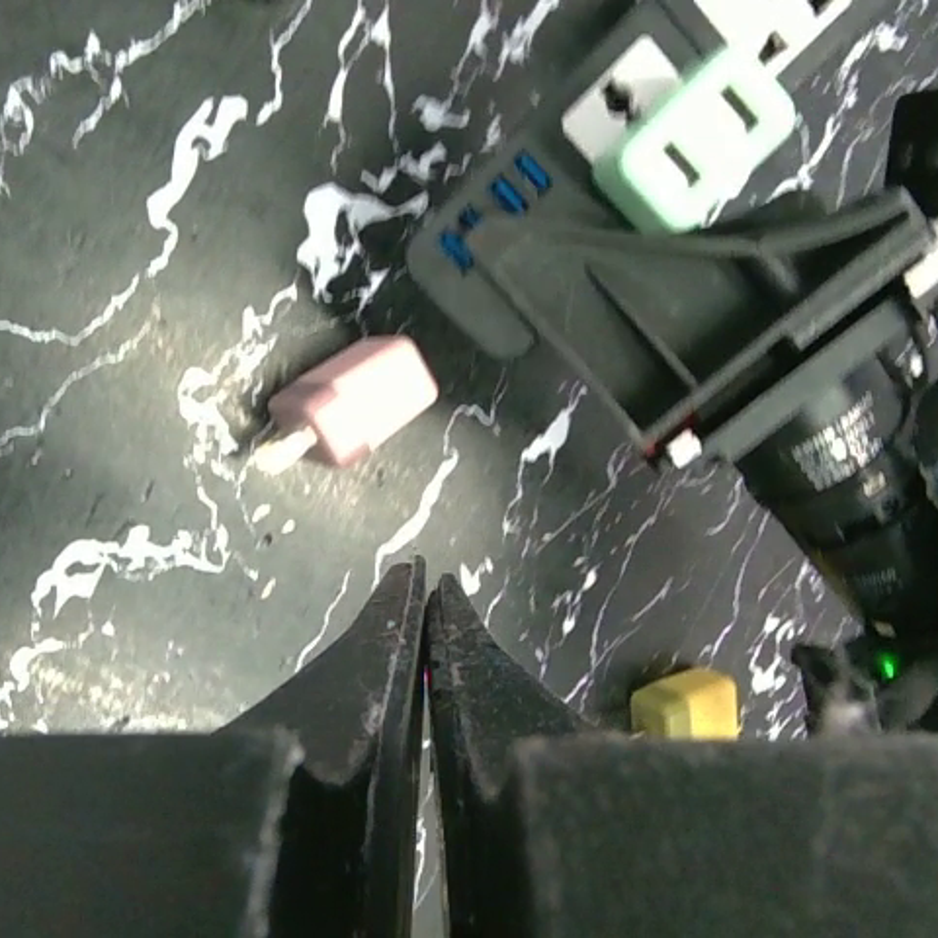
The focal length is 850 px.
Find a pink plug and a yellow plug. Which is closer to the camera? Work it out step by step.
Pink plug: pixel (362, 395), depth ≈ 27.5 cm
Yellow plug: pixel (684, 708), depth ≈ 38.2 cm
Comparison: 27.5 < 38.2
Answer: pink plug
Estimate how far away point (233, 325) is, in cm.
29.5
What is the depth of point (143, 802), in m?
0.032
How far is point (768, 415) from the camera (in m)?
0.243
